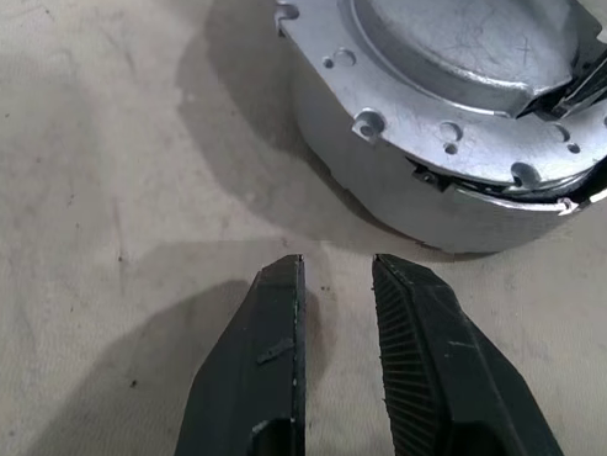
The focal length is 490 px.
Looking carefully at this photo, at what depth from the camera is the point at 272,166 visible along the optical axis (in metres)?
0.129

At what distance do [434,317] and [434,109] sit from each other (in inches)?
2.06

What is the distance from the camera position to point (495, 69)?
0.349 feet

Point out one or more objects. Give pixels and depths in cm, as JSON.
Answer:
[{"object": "motor housing", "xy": [394, 187], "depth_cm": 11.0}]

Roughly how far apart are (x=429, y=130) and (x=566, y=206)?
0.118 feet

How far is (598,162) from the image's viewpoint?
0.372ft

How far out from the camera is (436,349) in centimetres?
6.7

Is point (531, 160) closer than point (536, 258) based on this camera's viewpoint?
Yes

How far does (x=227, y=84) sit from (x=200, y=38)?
1.9 cm

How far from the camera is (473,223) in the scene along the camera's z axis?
111 mm

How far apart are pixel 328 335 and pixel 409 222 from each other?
0.034 m

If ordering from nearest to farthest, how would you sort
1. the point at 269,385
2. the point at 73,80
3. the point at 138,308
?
the point at 269,385 < the point at 138,308 < the point at 73,80

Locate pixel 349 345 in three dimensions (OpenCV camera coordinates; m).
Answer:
(0.010, 0.027, 0.111)

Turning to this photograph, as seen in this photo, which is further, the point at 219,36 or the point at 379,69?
the point at 219,36

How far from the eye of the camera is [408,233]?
0.400 ft

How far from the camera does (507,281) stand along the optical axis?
0.423 ft

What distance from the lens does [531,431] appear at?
5.8cm

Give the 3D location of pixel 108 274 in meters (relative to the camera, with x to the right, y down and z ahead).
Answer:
(-0.043, 0.010, 0.106)
